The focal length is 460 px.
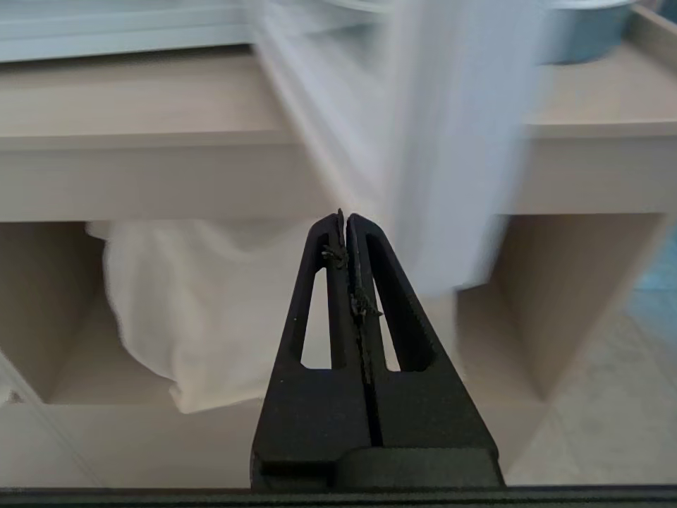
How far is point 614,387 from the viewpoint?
1286 mm

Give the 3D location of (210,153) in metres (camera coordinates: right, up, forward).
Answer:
(-0.115, 0.090, 0.402)

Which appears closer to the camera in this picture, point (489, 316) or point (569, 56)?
point (569, 56)

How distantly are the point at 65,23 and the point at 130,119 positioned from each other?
0.153 m

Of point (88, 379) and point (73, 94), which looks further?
point (88, 379)

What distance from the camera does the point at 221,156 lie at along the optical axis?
0.405 m

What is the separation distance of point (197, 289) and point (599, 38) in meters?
0.574

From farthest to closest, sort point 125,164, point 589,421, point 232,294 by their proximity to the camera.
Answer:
1. point 589,421
2. point 232,294
3. point 125,164

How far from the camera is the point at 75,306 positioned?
810mm

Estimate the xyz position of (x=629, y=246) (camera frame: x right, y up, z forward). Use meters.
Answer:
(0.328, 0.009, 0.539)

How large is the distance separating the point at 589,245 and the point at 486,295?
12.03 inches

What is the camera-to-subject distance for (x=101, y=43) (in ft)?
1.522

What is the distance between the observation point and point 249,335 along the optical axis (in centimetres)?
70.5

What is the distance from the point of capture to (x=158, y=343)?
0.727m

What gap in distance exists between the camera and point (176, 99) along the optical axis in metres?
0.429

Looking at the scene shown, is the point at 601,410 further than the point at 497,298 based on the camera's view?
Yes

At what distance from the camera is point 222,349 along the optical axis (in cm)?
72.1

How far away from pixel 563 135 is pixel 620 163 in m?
0.068

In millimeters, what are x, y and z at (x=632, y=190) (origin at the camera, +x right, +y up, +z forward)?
(280, 61, 456)

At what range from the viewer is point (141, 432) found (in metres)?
0.789

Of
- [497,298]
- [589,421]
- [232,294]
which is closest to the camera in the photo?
[232,294]

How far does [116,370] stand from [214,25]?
0.587 metres

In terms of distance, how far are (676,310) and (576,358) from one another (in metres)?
1.040
